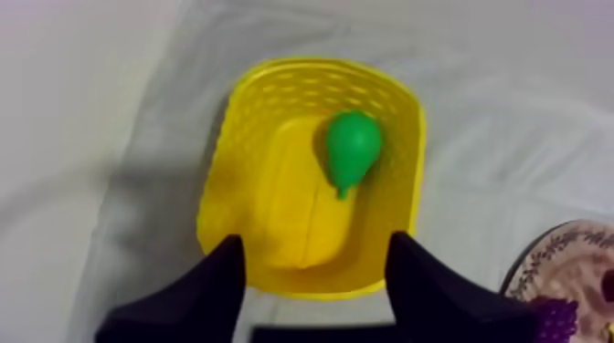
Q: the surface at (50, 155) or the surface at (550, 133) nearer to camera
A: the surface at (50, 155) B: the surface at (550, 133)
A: A
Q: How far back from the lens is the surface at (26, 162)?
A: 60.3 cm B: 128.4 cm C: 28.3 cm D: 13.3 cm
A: C
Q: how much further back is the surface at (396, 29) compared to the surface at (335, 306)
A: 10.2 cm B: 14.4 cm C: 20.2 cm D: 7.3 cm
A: A
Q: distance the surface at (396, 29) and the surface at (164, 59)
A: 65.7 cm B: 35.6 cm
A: B
